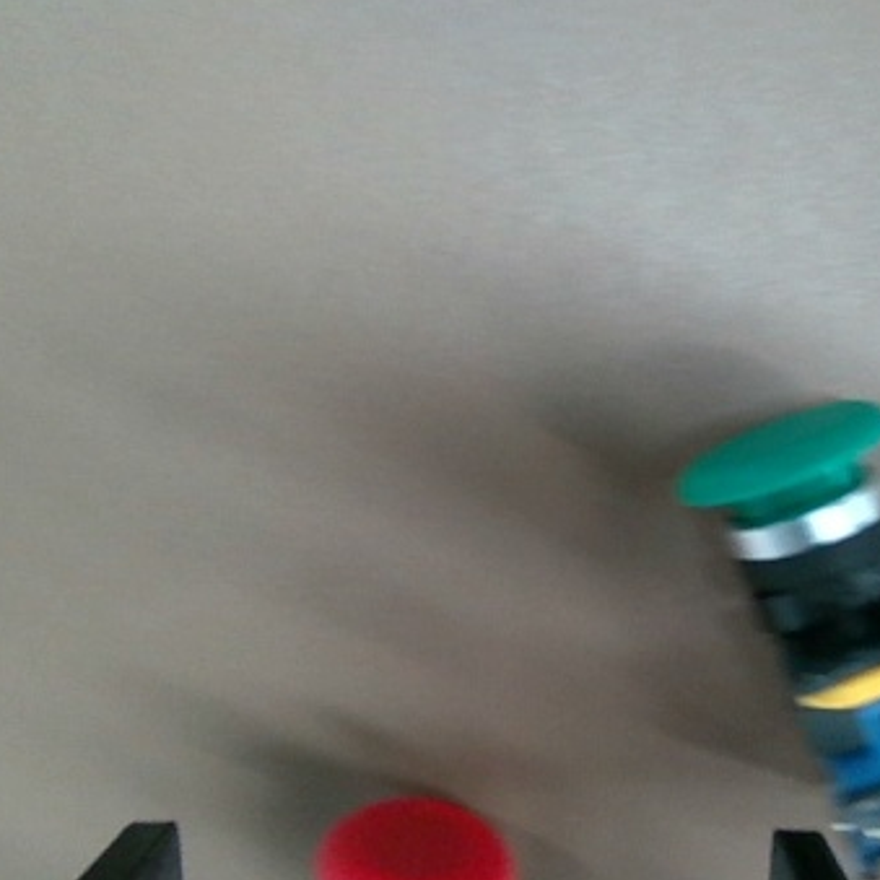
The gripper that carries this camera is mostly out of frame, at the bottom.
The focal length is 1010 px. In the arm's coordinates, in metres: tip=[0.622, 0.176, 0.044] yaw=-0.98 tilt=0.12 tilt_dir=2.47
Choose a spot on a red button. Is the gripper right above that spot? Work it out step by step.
Red button: pixel (414, 870)
Spot straight below the gripper: (526, 733)
Error right in the image ~ -0.019 m
Error up in the image ~ -0.020 m
Image right, in the arm's axes = (cos(yaw), sin(yaw)) = (cos(-0.98), sin(-0.98)) = (0.557, -0.830)
Image up, in the arm's axes = (-sin(yaw), cos(yaw)) = (0.830, 0.557)
Move = error right * image right + error up * image up = -0.019 * (0.557, -0.830) + (-0.020) * (0.830, 0.557) = (-0.027, 0.005) m
Target = tip + move = (0.622, 0.176) + (-0.027, 0.005) = (0.595, 0.181) m
Distance to move = sqrt((-0.027)**2 + 0.005**2) = 0.027 m
Lined up (within 0.02 m)? 0.027 >= 0.02, so no
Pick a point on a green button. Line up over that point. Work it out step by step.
Green button: pixel (818, 525)
Spot straight below the gripper: (526, 733)
Error right in the image ~ 0.055 m
Error up in the image ~ 0.051 m
Image right, in the arm's axes = (cos(yaw), sin(yaw)) = (cos(-0.98), sin(-0.98)) = (0.557, -0.830)
Image up, in the arm's axes = (-sin(yaw), cos(yaw)) = (0.830, 0.557)
Move = error right * image right + error up * image up = 0.055 * (0.557, -0.830) + 0.051 * (0.830, 0.557) = (0.073, -0.017) m
Target = tip + move = (0.622, 0.176) + (0.073, -0.017) = (0.695, 0.159) m
Distance to move = sqrt(0.073**2 + (-0.017)**2) = 0.075 m
Already lined up (within 0.02 m)? 0.075 >= 0.02, so no
